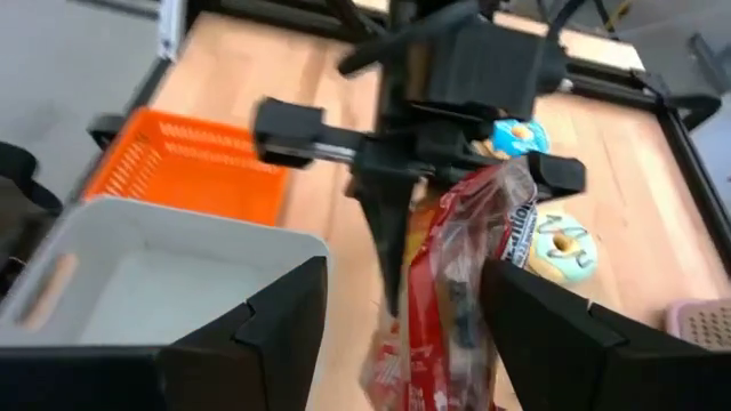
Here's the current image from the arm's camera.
(1) I'm aiming for the red popcorn packet at (x=457, y=285): left or right from here?
Solution: right
